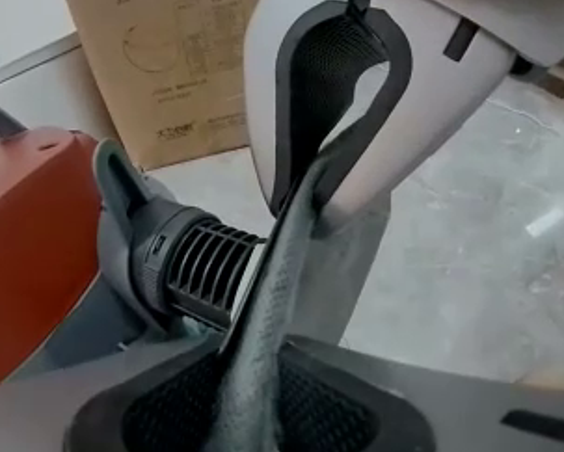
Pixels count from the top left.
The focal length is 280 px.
Hey, which is nearer the camera, the point at (494, 224) or the point at (278, 235)? -> It looks like the point at (278, 235) is nearer.
Quick one: depth of the point at (6, 23)? -> Somewhere near 73.7 cm.
i need the depth for the point at (397, 79) -> About 8.3 cm from the camera.
what depth is the point at (129, 2) at -> Maybe 49.7 cm.
Judge whether the point at (125, 47) lies more than 120 cm away from the camera. Answer yes or no. -> No
How far is the point at (278, 235) away from the point at (6, 23)? -> Approximately 170.7 cm.
